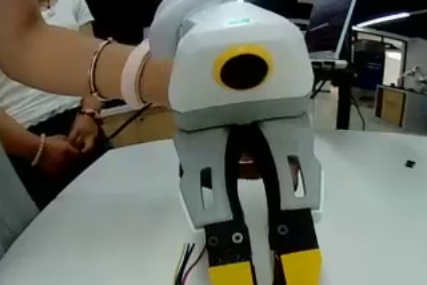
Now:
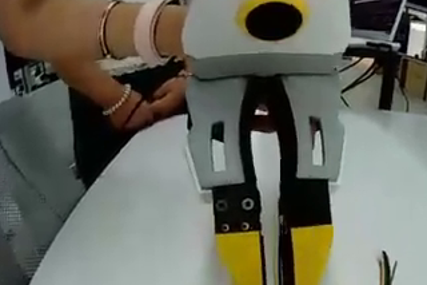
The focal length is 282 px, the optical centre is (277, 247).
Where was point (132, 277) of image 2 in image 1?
[53, 280]
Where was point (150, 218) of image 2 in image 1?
[80, 232]
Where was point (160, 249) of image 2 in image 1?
[81, 257]
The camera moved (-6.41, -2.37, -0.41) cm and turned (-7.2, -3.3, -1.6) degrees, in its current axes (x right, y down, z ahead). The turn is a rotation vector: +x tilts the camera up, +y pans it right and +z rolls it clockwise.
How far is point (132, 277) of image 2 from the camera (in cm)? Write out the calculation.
In image 1: (53, 280)
Lens distortion: too large to triangulate
Depth: about 19.2 cm
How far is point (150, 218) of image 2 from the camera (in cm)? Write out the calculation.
In image 1: (80, 232)
Lens distortion: too large to triangulate
Depth: about 24.5 cm
